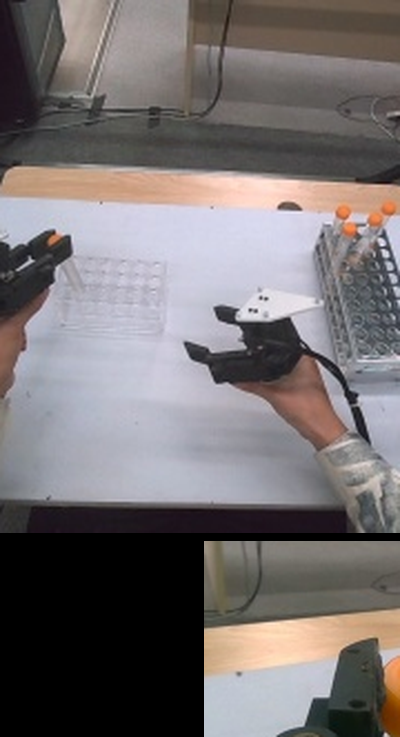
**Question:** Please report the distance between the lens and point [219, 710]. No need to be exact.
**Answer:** About 35 cm

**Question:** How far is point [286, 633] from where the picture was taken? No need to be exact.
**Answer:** About 48 cm

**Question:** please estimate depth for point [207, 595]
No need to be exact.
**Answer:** About 185 cm

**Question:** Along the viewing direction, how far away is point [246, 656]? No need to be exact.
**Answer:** About 44 cm

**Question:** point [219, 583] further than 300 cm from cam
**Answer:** No

